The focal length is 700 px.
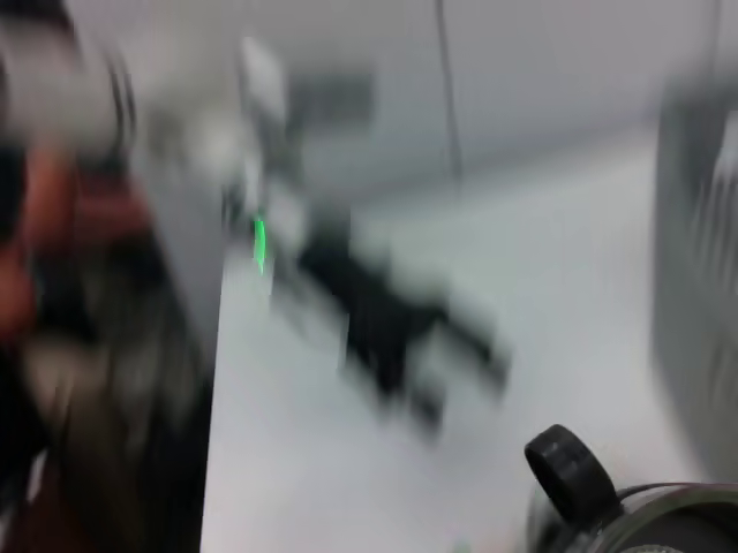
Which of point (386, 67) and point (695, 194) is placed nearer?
point (695, 194)

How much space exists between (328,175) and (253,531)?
0.476m

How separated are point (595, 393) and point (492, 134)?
0.394 m

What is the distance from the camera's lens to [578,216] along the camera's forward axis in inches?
30.65

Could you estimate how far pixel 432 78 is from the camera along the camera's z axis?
81.9 centimetres

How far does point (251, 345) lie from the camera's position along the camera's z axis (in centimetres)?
71.7

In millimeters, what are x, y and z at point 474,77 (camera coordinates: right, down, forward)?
(115, -236, 819)

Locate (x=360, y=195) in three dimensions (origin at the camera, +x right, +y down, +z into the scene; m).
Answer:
(-0.020, -0.108, 0.898)

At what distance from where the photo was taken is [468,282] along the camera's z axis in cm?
72.5

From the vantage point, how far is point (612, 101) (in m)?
0.835

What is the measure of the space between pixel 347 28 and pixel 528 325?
392mm

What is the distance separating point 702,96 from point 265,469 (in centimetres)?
43.2

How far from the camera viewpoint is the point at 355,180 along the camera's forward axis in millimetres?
887

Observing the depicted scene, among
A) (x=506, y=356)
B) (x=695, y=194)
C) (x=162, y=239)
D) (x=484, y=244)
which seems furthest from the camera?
(x=162, y=239)

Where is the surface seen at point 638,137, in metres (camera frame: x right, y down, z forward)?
(0.320, -0.173, 0.860)

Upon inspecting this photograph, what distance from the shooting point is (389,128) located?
2.793 ft

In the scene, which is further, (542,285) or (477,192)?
(477,192)

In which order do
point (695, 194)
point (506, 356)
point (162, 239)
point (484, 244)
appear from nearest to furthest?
point (695, 194), point (506, 356), point (484, 244), point (162, 239)

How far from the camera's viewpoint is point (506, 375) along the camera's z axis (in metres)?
0.609

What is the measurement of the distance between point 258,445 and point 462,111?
1.531 feet

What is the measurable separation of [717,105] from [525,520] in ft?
1.036

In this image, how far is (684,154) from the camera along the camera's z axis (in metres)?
0.496
